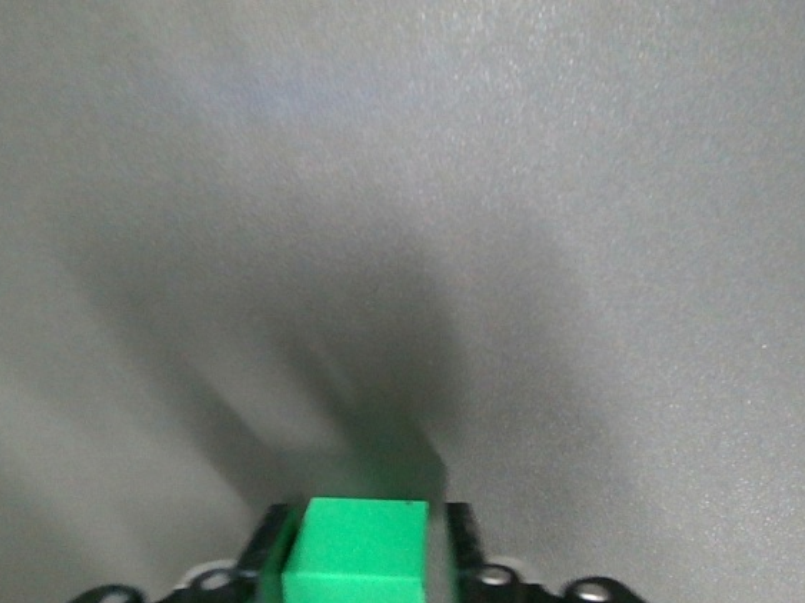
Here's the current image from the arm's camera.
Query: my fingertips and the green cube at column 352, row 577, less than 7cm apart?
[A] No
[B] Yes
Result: [B]
